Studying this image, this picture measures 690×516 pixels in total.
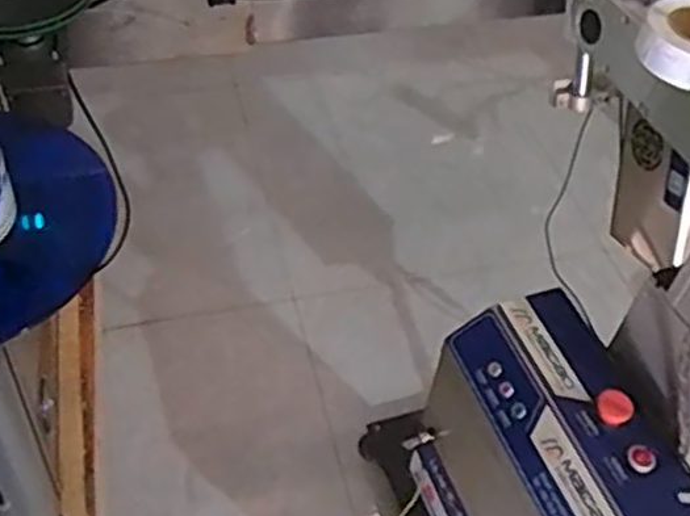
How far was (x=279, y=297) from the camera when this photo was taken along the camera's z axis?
199.2 cm

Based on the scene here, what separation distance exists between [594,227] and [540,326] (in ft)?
3.78

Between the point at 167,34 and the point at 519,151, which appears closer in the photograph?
the point at 167,34

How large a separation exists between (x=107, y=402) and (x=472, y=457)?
32.33 inches

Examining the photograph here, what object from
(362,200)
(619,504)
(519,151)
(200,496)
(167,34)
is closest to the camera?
(619,504)

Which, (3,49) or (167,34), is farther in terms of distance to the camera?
(167,34)

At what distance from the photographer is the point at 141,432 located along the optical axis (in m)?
1.71

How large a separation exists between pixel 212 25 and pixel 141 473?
0.90 m

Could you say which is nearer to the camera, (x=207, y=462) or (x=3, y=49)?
(x=3, y=49)

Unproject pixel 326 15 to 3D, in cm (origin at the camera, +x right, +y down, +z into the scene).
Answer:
(-2.9, -37.1, 125.6)

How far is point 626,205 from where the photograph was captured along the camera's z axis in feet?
4.36

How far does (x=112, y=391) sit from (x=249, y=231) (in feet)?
1.76

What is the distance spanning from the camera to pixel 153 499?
1.63 metres

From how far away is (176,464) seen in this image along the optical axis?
5.525ft

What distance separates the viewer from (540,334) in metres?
1.10

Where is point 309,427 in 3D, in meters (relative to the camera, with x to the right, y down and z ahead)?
(-0.075, 0.344, 1.762)

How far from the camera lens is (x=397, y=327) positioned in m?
1.92

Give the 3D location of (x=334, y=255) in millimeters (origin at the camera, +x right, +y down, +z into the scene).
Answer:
(-28, -10, 2063)

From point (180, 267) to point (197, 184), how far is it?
23.7 cm

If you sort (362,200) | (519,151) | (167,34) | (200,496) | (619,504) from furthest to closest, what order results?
1. (519,151)
2. (362,200)
3. (200,496)
4. (167,34)
5. (619,504)

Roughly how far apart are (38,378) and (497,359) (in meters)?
0.74

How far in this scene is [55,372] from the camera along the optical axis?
1.52 metres

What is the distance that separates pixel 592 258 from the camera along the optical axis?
7.109 feet
